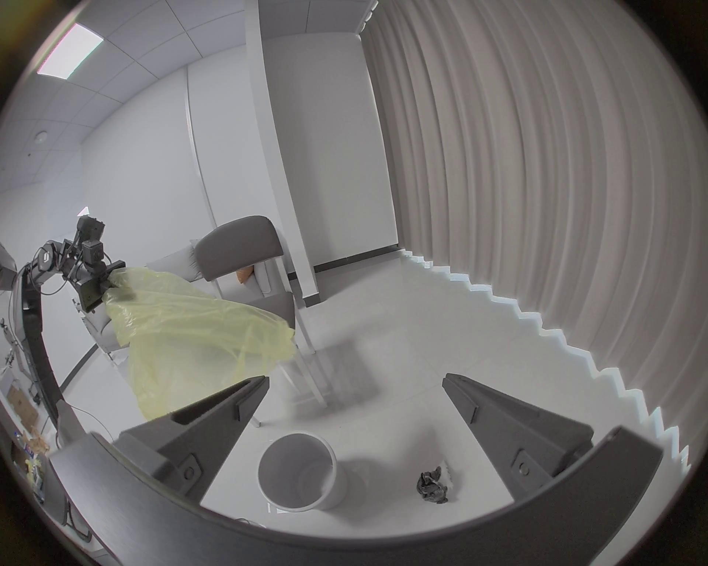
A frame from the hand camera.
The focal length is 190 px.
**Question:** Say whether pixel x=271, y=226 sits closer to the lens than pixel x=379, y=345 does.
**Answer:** Yes.

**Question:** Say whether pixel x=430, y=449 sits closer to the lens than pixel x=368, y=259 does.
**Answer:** Yes.

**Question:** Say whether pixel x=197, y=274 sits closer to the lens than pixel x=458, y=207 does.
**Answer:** No.

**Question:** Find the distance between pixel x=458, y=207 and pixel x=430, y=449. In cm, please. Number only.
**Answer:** 145.1

